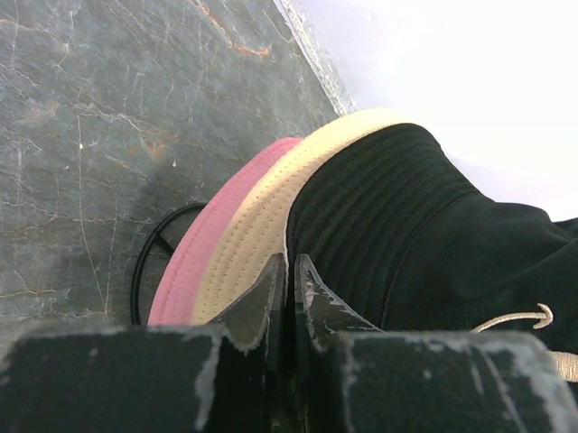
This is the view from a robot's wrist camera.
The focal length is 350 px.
Could you estimate how far the spot at (371, 403) is from the camera?
Options: 0.7 cm | 1.5 cm | 3.2 cm
3.2 cm
Guess how far the spot at (433, 35) is from the lens.
Options: 16.9 cm | 43.3 cm | 69.3 cm | 27.1 cm
43.3 cm
If you stretched a string from the spot at (94, 23) straight to the spot at (66, 113), how long would it be?
Options: 14.2 cm | 9.7 cm | 6.6 cm | 20.8 cm
6.6 cm
